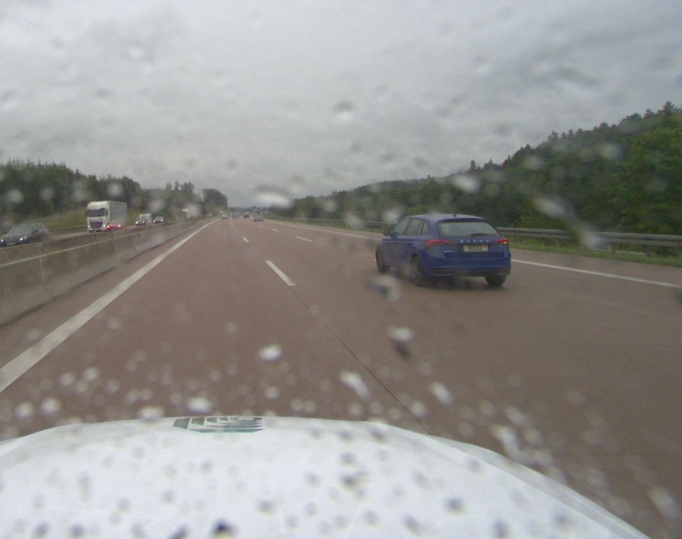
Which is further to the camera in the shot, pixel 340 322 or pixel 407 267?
pixel 407 267

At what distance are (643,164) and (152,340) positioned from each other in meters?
52.3

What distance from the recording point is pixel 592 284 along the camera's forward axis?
490 inches

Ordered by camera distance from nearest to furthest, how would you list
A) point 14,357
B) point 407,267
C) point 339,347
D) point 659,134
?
1. point 14,357
2. point 339,347
3. point 407,267
4. point 659,134

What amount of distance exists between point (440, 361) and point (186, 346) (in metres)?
2.69

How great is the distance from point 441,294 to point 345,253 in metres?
9.96

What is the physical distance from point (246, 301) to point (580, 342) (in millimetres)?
4815

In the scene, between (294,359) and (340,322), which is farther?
(340,322)

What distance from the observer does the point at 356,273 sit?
13800mm

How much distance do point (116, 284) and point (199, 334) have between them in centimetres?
546

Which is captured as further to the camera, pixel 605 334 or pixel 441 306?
pixel 441 306

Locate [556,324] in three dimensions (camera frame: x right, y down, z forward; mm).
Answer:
(2659, 655, 8150)

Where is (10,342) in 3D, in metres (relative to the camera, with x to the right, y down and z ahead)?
(-3.95, 0.90, 5.89)

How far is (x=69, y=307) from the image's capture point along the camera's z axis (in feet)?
26.9

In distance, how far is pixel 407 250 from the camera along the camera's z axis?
12.4m

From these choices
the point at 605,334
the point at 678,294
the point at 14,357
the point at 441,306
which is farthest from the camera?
the point at 678,294

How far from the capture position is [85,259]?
1203 cm

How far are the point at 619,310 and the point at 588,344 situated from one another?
2.59 metres

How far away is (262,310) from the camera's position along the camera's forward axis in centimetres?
862

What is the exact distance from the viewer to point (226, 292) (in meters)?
10.1

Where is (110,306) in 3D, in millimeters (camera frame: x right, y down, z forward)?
(-3845, 636, 8500)

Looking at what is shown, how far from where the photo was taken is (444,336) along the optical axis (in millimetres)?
7176

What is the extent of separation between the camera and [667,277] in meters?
13.8
